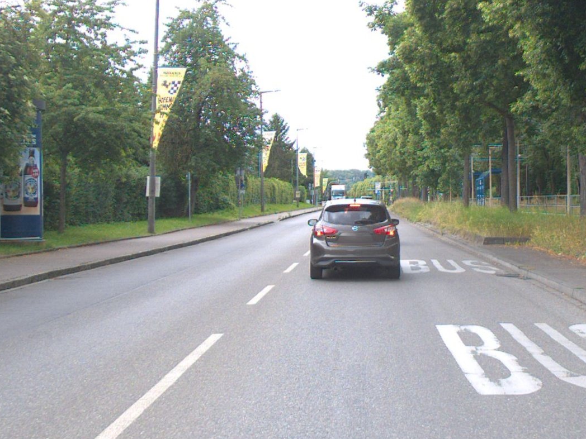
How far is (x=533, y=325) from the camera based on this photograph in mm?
10862

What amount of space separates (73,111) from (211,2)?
31537mm

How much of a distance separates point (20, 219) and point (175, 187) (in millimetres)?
30694

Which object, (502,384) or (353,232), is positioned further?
(353,232)

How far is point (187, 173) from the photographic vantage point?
182 ft

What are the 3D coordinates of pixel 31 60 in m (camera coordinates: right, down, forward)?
(-6.62, -3.87, 23.45)

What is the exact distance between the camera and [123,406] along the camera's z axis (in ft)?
22.9

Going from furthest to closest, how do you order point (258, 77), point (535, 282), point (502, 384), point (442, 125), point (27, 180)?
point (258, 77)
point (442, 125)
point (27, 180)
point (535, 282)
point (502, 384)

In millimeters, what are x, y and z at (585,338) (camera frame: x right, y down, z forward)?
(3241, 1262, 9818)

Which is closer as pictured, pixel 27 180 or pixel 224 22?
pixel 27 180

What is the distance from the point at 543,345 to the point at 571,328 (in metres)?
1.40

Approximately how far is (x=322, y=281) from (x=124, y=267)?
24.0 feet

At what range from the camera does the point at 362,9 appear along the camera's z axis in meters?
30.9

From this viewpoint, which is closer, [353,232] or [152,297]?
[152,297]

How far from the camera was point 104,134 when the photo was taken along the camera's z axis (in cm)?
3114

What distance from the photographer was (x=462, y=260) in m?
22.5

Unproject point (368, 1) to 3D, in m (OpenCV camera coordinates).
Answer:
(2.61, -7.19, 30.89)

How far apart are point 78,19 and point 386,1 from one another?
34.7 feet

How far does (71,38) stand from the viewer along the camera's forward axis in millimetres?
31971

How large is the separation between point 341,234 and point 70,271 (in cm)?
710

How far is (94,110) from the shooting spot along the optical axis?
29.0 meters

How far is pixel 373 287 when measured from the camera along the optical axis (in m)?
15.8

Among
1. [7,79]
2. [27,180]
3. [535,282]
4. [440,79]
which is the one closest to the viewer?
[535,282]
